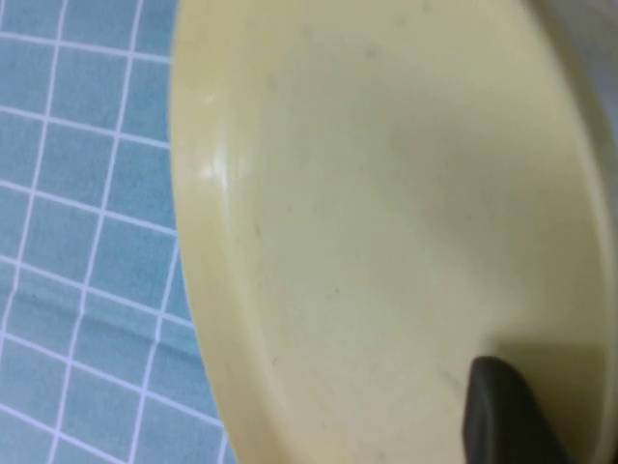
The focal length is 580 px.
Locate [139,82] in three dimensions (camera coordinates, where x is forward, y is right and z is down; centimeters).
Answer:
(27.8, -7.7, -7.4)

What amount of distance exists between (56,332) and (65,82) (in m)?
0.127

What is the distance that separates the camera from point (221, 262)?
0.227 metres

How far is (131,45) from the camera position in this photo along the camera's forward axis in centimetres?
27.9

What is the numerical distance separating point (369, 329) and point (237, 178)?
79mm

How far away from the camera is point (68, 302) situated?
0.300 metres

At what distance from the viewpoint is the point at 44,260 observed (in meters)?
0.305

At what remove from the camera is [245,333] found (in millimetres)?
226

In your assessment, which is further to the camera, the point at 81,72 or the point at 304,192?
the point at 81,72

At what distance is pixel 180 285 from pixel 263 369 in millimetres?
73

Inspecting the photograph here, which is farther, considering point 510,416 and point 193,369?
point 193,369

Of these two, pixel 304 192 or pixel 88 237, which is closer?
pixel 304 192

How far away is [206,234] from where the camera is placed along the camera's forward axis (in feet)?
0.746

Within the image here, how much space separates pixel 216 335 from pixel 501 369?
0.464 feet

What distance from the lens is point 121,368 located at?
0.290 metres

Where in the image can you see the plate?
(385, 213)

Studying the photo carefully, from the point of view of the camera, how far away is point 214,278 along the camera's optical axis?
0.749ft

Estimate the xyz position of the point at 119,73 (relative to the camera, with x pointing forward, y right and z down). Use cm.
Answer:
(28.2, -8.7, -7.9)
